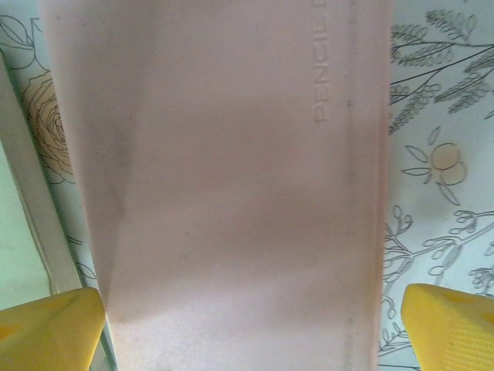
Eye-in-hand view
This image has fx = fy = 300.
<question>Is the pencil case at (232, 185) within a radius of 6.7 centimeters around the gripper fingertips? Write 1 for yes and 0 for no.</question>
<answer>1</answer>
